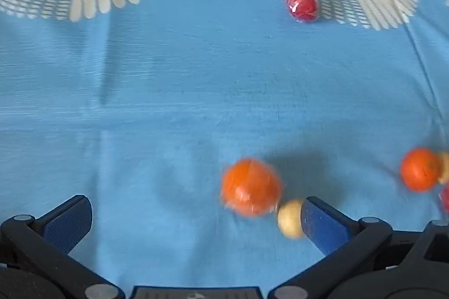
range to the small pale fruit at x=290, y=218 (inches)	7.8
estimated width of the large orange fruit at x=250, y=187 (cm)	3.9
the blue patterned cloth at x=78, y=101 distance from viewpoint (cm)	23.7
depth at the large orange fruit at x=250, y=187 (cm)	19.3
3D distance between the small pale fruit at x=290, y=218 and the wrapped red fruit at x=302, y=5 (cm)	18.5
